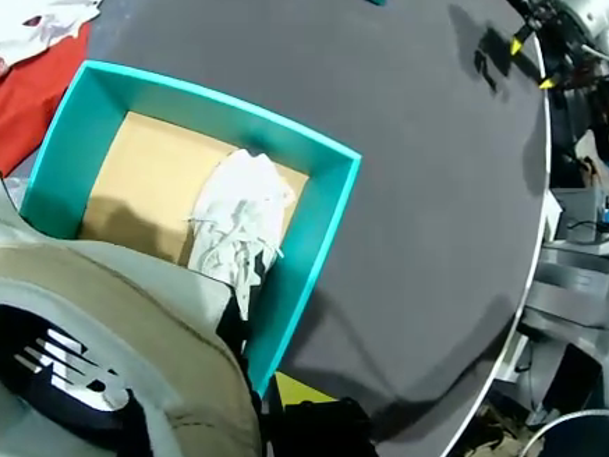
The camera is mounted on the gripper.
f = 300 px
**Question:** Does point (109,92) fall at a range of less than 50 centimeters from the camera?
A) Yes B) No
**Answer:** A)

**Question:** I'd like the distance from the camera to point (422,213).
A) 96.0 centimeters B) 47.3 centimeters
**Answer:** B)

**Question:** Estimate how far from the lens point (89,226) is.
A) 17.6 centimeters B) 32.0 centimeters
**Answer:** B)

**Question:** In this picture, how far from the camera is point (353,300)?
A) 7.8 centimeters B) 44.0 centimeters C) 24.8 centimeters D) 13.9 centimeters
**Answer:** B)

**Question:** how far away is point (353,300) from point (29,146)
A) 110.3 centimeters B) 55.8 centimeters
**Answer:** B)

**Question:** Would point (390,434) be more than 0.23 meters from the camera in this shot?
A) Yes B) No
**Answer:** A)

